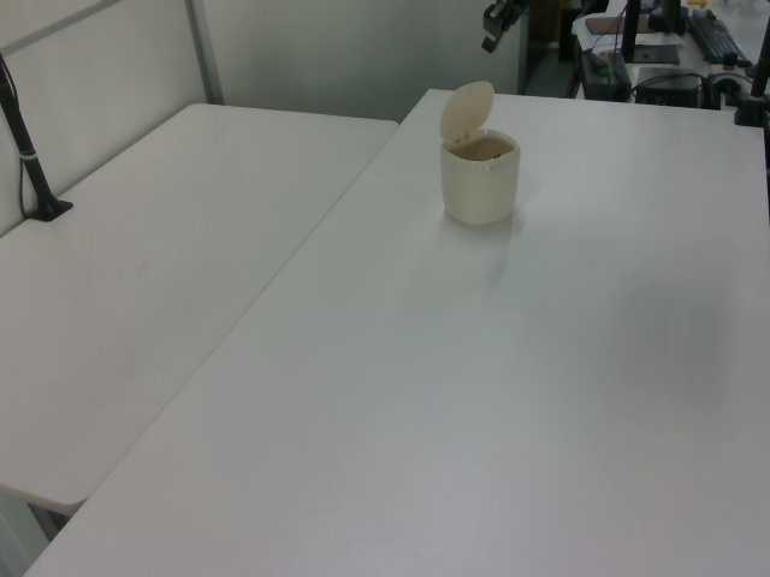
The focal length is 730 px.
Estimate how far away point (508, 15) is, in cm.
113.6
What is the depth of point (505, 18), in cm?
115.4
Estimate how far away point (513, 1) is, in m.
1.108
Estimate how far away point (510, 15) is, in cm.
113.6
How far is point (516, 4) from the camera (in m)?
1.120
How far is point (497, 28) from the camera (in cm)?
113.2
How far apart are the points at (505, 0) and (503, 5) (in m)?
0.008
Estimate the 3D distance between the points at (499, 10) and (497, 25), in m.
0.024
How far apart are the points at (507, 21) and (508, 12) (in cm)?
2.1
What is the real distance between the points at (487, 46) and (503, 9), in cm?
8.1
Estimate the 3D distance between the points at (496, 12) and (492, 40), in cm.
7.9
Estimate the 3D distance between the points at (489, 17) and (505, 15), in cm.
3.7
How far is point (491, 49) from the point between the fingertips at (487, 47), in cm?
1.3
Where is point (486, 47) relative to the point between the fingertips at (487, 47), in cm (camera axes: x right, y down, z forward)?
-0.4, 0.5, -1.5
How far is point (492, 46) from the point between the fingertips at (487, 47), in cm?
1.6
